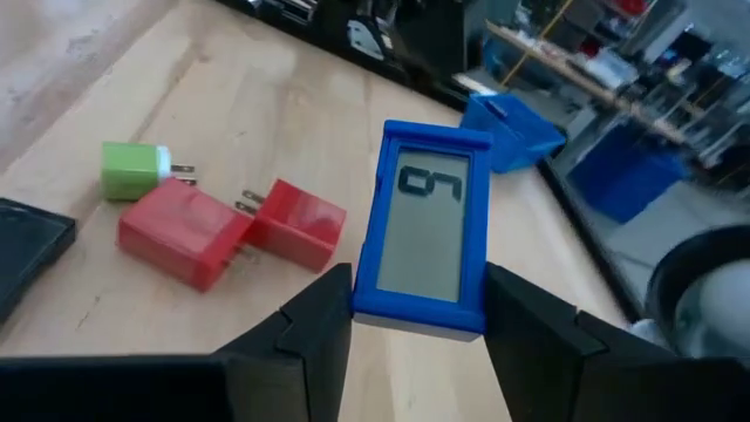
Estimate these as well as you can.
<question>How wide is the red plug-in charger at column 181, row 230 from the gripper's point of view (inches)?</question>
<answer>2.3</answer>
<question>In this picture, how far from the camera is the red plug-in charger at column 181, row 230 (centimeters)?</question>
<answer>20.5</answer>
